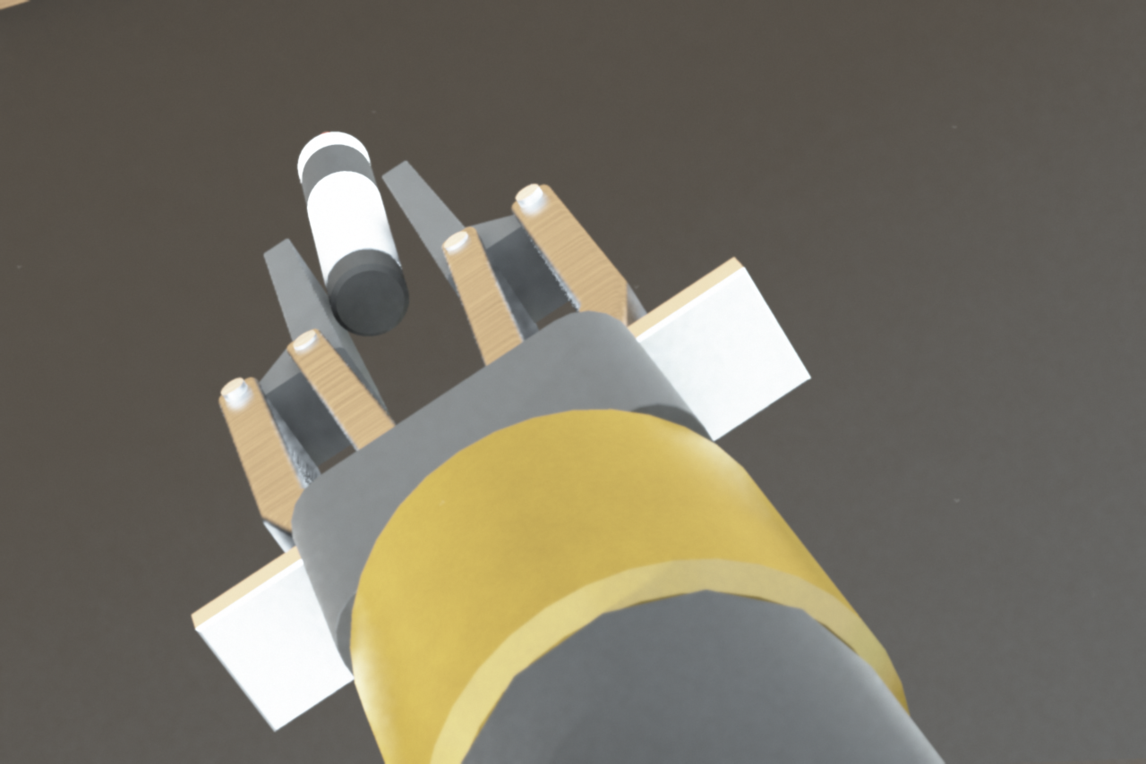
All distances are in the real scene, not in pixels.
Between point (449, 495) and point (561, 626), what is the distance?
0.043 m

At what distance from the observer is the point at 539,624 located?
34.2 cm

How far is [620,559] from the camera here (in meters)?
0.346

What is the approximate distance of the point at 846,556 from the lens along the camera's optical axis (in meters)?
1.984

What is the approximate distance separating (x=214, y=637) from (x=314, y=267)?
1.866 meters

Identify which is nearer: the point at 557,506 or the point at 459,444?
the point at 557,506

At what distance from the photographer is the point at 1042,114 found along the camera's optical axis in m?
2.437

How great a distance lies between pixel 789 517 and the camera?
202.0 centimetres

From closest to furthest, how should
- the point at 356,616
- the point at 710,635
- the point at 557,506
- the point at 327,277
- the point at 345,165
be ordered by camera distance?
1. the point at 710,635
2. the point at 557,506
3. the point at 356,616
4. the point at 327,277
5. the point at 345,165

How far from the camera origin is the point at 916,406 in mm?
2117

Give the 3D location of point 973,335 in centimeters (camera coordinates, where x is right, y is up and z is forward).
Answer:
(30.8, 3.5, 218.6)

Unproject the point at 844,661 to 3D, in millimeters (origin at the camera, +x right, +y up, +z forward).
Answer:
(32, -33, 337)

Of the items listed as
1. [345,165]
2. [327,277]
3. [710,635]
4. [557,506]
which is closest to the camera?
[710,635]

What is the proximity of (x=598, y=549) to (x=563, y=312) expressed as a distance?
1880mm

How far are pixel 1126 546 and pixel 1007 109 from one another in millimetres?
579

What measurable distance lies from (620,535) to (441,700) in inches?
1.18

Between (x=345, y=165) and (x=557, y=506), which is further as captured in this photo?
(x=345, y=165)

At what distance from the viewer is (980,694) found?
1.869m

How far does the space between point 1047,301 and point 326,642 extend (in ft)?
6.000

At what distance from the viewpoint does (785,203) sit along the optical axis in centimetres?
234.0

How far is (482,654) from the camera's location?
1.131ft

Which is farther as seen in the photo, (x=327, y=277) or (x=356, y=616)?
(x=327, y=277)

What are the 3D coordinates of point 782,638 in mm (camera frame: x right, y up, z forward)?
(25, -30, 336)
